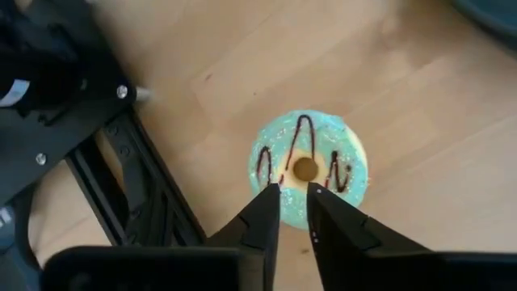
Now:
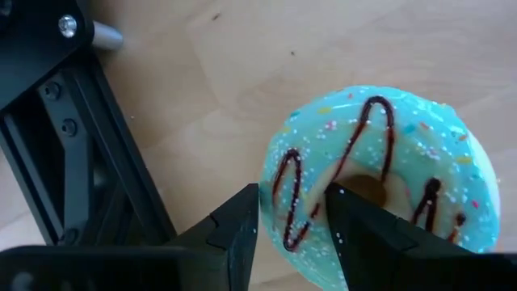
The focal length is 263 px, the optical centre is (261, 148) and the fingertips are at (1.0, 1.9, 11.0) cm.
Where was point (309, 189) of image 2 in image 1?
[276, 167]
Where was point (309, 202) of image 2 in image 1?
[277, 174]
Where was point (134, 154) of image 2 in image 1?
[163, 166]
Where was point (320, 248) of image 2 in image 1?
[287, 200]
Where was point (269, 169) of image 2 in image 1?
[253, 160]
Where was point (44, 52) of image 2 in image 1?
[106, 108]
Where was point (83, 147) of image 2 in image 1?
[135, 162]
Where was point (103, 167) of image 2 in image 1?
[146, 175]
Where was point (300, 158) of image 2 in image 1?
[269, 150]
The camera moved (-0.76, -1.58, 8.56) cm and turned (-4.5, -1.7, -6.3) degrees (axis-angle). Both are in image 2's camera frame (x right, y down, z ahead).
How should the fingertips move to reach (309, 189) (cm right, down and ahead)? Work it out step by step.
Same point in image 1: (276, 167)
Lens distortion: small
Corrected for the turn = (276, 167) rotated by (4.5, 1.7, 6.3) degrees = (283, 148)
Parallax in y = 148 - 189 = -41 px
Pixels from centre = 148 - 148 = 0 px
Depth = (focal length · move down - pixels from centre · move ahead) / parallax = (263 · (-1.58) - 0 · 8.56) / (-41) = (-415.54 - 0) / (-41) = -415.54 / (-41) = 10.1 cm
Right of the camera = (x - centre x) · depth / focal length = (309 - 261) · 10.1 / 263 = 1.8 cm
Down from the camera = (y - centre y) · depth / focal length = (189 - 148) · 10.1 / 263 = 1.6 cm
From the fingertips = (right, down, depth) - fingertips = (1.8, 1.6, 10.1) - (1.0, 1.9, 11.0) = (0.8, -0.3, -0.9) cm
If I closed now, would that point be between the fingertips? yes
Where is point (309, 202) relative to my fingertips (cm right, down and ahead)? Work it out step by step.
Same point in image 1: (277, 174)
Lens distortion: small
Corrected for the turn = (277, 174) rotated by (4.5, 1.7, 6.3) degrees = (283, 155)
Parallax in y = 155 - 202 = -47 px
Pixels from centre = 155 - 148 = 7 px
Depth = (focal length · move down - pixels from centre · move ahead) / parallax = (263 · (-1.58) - 7 · 8.56) / (-47) = (-415.54 - 59.92) / (-47) = -475.46 / (-47) = 10.1 cm
Right of the camera = (x - centre x) · depth / focal length = (309 - 261) · 10.1 / 263 = 1.8 cm
Down from the camera = (y - centre y) · depth / focal length = (202 - 148) · 10.1 / 263 = 2.1 cm
From the fingertips = (right, down, depth) - fingertips = (1.8, 2.1, 10.1) - (1.0, 1.9, 11.0) = (0.8, 0.2, -0.9) cm
If I closed now, would that point be between the fingertips? yes
